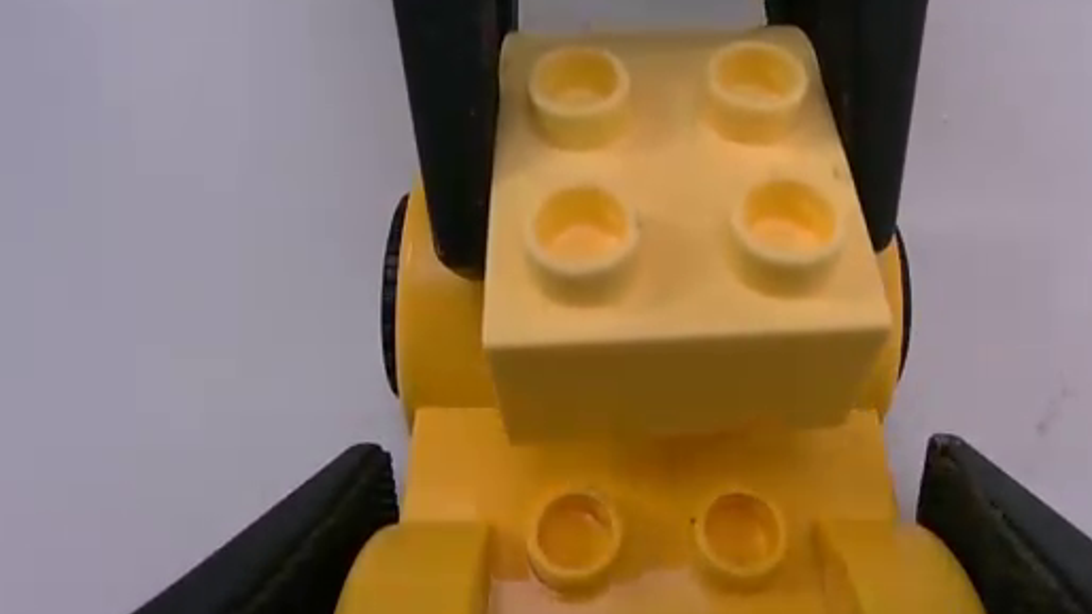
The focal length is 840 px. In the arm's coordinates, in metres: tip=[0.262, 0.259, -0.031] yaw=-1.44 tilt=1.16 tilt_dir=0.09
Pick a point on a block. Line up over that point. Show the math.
Block: at (685, 285)
Going straight down, the gripper lands at: (654, 489)
Gap right in the image: about -0.001 m
Gap up in the image: about 0.002 m
Image right, in the arm's axes = (cos(yaw), sin(yaw)) = (cos(-1.44), sin(-1.44)) = (0.130, -0.991)
Image up, in the arm's axes = (-sin(yaw), cos(yaw)) = (0.991, 0.130)
Move = gap right * image right + gap up * image up = -0.001 * (0.130, -0.991) + 0.002 * (0.991, 0.130) = (0.002, 0.001) m
Target = tip + move = (0.262, 0.259) + (0.002, 0.001) = (0.264, 0.260) m
Length of the move = sqrt(0.002^2 + 0.001^2) = 0.002 m
Lined up to begin with (within 0.02 m)? 0.002 < 0.02, so yes
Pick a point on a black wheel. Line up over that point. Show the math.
Black wheel: at (398, 222)
Going straight down, the gripper lands at: (654, 489)
Gap right in the image: about -0.031 m
Gap up in the image: about 0.023 m
Image right, in the arm's axes = (cos(yaw), sin(yaw)) = (cos(-1.44), sin(-1.44)) = (0.130, -0.991)
Image up, in the arm's axes = (-sin(yaw), cos(yaw)) = (0.991, 0.130)
Move = gap right * image right + gap up * image up = -0.031 * (0.130, -0.991) + 0.023 * (0.991, 0.130) = (0.019, 0.034) m
Target = tip + move = (0.262, 0.259) + (0.019, 0.034) = (0.281, 0.293) m
Length of the move = sqrt(0.019^2 + 0.034^2) = 0.039 m
Lined up to begin with (within 0.02 m)? 0.039 >= 0.02, so no
